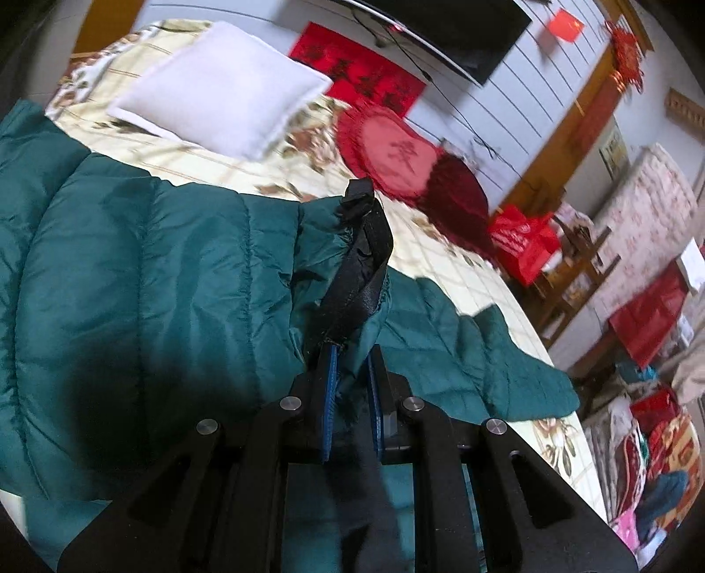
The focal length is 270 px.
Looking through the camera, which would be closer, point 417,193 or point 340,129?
point 340,129

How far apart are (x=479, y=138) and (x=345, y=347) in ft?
3.893

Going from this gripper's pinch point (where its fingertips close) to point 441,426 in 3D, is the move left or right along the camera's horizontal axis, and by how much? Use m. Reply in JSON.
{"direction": "right", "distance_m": 0.025}

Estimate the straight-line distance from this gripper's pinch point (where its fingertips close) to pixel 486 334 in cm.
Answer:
27.7

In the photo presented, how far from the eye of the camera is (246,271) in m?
0.155

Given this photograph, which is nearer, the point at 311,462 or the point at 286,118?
the point at 311,462

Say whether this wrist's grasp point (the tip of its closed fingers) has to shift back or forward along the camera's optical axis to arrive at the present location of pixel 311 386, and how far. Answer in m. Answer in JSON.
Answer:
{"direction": "back", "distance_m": 0.048}

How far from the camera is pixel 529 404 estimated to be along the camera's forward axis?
323 mm

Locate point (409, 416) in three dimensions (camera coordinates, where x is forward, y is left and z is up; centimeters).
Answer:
(6.9, -1.7, -3.6)

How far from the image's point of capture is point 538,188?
1083 mm

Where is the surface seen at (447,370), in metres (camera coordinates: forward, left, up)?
(0.287, -0.113, -0.092)

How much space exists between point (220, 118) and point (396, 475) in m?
0.623

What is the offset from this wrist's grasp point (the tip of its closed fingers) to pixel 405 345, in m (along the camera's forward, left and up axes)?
(0.155, -0.061, -0.026)

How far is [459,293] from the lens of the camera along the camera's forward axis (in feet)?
1.693

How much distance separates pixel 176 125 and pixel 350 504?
2.088 ft

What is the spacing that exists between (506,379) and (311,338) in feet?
1.008

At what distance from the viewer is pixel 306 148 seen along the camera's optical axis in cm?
70.6

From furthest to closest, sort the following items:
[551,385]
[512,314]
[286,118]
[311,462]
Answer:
[512,314] → [286,118] → [551,385] → [311,462]

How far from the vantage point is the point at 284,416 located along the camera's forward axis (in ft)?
0.221

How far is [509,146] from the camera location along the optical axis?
947mm

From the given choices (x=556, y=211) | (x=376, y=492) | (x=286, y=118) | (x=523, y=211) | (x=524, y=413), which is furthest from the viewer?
(x=523, y=211)

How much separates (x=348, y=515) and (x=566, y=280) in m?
1.278

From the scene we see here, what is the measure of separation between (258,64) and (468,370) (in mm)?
719

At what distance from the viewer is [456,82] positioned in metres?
0.753

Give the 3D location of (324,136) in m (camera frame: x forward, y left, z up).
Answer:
(0.752, 0.077, 0.475)

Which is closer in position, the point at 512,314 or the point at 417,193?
the point at 512,314

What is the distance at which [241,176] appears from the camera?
411 mm
